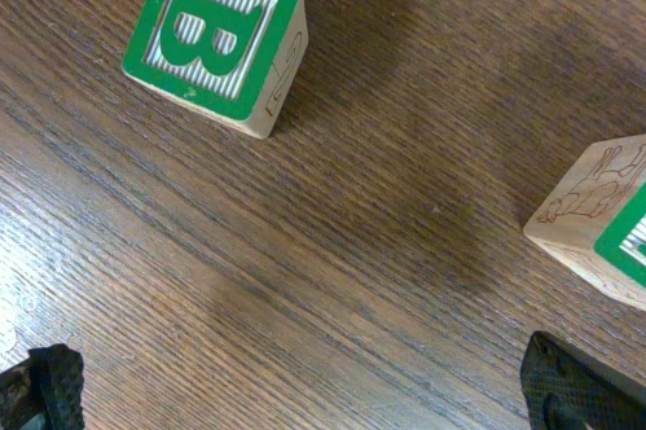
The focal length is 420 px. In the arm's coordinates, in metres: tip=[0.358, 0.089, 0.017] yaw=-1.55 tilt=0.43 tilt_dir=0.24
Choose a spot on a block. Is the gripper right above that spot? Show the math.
Block: pixel (218, 45)
Spot straight below the gripper: (295, 332)
Gap right in the image ≈ -0.014 m
Gap up in the image ≈ 0.069 m
Image right, in the arm's axes = (cos(yaw), sin(yaw)) = (cos(-1.55), sin(-1.55)) = (0.021, -1.000)
Image up, in the arm's axes = (-sin(yaw), cos(yaw)) = (1.000, 0.021)
Move = gap right × image right + gap up × image up = -0.014 × (0.021, -1.000) + 0.069 × (1.000, 0.021) = (0.069, 0.015) m
New position = tip + move = (0.358, 0.089) + (0.069, 0.015) = (0.427, 0.104) m
Distance to move = √(0.069² + 0.015²) = 0.071 m
Lined up (within 0.02 m)? 0.071 ≥ 0.02, so no
